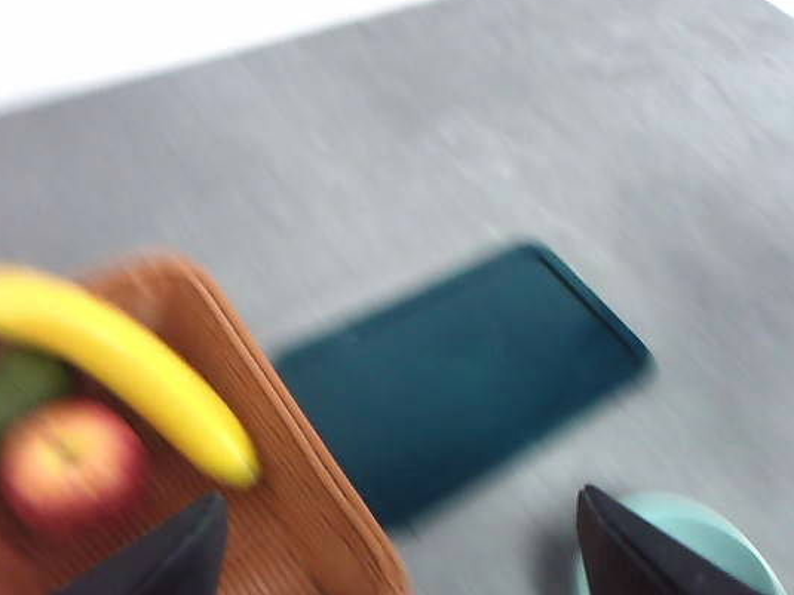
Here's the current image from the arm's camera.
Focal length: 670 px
**Tell me the sideways distance I'd have to cover to line up with the teal bowl at (681, 517). A rough figure will do. Say it as you would aloud.**
Right by eighteen centimetres.

**Tell me the up/down offset of the teal bowl at (681, 517) relative to the end effector's line of sight in the wrist image. A rough figure will do. Say it as you would aloud.**
Down by nineteen centimetres.

**With respect to the gripper, is the banana at (31, 307) located on the left or on the right?**
Left.

**Should the jaws be shifted right to match up with the apple at (71, 463)? Yes or no?**
No.

**What forward distance along the tool axis separates the fingertips from the teal bowl at (681, 517)? A rough figure will do. Say it as you would aloud.**
Twenty-seven centimetres.

